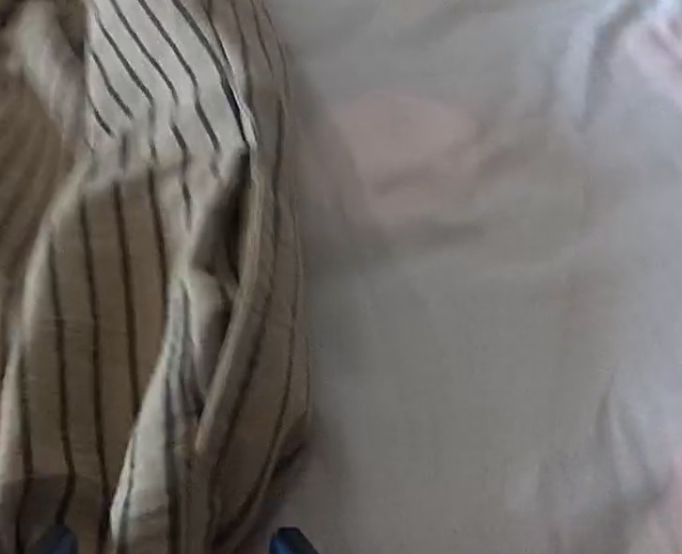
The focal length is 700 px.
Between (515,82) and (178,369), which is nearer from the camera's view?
(178,369)

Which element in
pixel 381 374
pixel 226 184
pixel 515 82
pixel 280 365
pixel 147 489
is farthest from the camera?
pixel 515 82

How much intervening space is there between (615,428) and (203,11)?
18.3 cm

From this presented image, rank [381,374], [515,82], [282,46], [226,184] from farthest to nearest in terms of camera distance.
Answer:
1. [282,46]
2. [515,82]
3. [381,374]
4. [226,184]

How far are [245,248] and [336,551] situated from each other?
78 millimetres

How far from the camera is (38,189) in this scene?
0.811ft

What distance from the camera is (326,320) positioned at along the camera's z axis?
8.41 inches

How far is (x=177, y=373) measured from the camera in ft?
0.465

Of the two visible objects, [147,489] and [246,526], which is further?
[246,526]

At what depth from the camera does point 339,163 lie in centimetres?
25.8

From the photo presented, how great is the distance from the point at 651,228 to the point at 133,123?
169 millimetres

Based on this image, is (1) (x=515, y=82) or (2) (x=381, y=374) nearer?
(2) (x=381, y=374)

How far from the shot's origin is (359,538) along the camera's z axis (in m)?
0.169

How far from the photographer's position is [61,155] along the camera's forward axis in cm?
25.9

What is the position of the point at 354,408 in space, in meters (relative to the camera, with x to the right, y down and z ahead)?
(0.004, 0.036, 0.193)

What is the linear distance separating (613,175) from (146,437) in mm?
181

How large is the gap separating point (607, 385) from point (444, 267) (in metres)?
0.063

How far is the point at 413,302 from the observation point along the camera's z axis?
0.699 ft

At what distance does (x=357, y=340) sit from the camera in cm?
20.7

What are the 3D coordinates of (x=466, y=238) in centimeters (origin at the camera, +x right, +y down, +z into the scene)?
(4.1, -1.3, 22.6)

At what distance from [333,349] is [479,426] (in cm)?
4.9

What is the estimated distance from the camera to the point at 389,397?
194mm

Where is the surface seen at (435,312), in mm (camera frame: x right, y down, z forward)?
(28, 10, 210)
